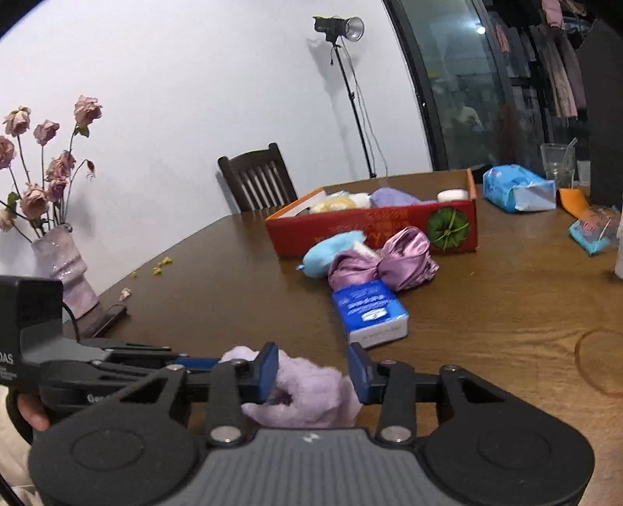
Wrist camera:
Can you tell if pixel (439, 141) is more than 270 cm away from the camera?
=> no
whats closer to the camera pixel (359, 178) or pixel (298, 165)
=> pixel (298, 165)
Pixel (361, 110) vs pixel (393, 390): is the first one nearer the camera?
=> no
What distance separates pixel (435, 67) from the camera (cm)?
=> 142 cm
